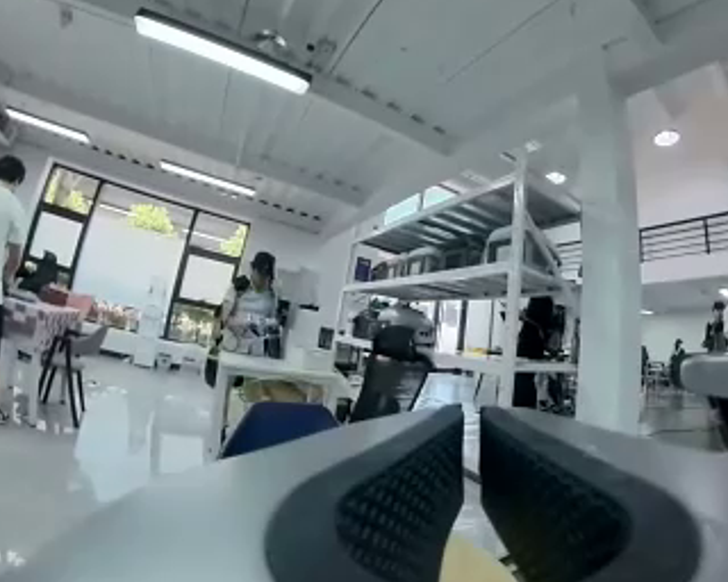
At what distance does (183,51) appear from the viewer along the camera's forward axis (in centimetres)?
248.3

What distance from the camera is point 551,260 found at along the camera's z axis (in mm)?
1467

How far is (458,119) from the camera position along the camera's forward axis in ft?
8.732

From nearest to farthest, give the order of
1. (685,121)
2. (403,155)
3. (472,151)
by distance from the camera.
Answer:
(472,151), (403,155), (685,121)

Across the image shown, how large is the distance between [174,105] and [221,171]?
1.636m

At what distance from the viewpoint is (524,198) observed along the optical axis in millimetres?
1362

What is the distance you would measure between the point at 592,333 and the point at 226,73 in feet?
11.147

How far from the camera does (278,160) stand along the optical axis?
428.9 centimetres

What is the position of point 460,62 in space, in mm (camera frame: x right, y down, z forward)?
(595, -1597, 2006)

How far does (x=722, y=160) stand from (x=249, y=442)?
29.328 ft

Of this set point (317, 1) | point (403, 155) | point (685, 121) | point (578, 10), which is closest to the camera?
point (578, 10)

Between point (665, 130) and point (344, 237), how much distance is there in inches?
259.06

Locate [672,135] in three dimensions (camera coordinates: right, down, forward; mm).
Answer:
(5842, -2967, 4418)

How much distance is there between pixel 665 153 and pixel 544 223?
21.990 feet

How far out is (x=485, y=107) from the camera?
7.944 ft

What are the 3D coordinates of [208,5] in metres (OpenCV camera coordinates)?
(-1.242, -1.896, 1.963)

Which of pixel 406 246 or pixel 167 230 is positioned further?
pixel 167 230

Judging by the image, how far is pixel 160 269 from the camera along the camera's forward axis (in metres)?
5.265

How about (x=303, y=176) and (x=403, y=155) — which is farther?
(x=303, y=176)

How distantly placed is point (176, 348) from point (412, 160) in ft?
15.164

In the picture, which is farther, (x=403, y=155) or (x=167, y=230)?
(x=167, y=230)

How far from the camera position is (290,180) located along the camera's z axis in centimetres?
441.1

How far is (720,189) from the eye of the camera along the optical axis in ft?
14.428
